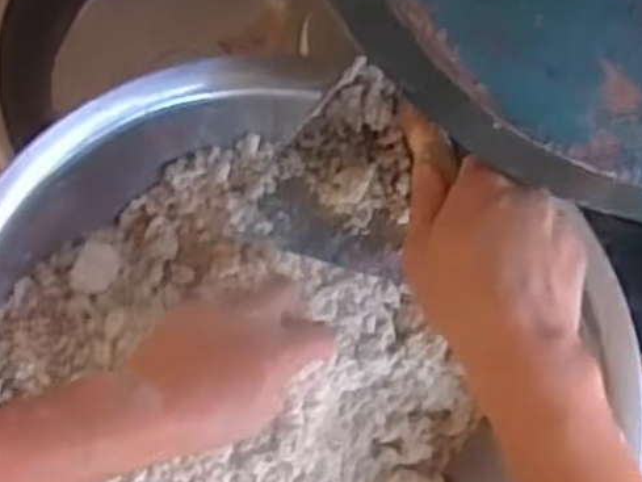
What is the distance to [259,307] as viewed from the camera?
563 mm

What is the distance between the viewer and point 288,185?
57.3 cm

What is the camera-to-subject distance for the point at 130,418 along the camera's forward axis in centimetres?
48.3

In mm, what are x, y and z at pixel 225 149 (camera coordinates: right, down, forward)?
(-67, -63, 676)

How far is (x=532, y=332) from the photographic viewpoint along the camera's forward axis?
0.450 meters

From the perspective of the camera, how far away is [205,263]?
686 mm

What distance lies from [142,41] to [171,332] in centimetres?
88.7

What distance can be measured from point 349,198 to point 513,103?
270 mm

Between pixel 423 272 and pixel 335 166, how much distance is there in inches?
4.72

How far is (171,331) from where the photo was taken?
53.6cm

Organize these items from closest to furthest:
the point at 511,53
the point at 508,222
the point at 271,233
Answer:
the point at 511,53, the point at 508,222, the point at 271,233

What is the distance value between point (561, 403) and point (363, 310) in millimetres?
255

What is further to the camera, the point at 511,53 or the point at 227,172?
the point at 227,172

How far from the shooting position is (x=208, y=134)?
68.0 centimetres

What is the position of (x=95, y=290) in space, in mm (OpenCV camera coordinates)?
(-152, 33, 639)

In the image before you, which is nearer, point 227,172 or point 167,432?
point 167,432

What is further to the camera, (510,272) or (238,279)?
(238,279)

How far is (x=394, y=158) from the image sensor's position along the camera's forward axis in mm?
601

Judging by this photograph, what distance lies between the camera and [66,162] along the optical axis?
583 millimetres

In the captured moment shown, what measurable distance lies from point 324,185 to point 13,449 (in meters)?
0.240

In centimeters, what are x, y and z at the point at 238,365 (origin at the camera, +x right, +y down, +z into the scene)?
(-4.7, 7.0, 54.0)

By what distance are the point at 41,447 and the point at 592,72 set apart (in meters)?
0.296

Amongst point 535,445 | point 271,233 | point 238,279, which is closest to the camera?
point 535,445
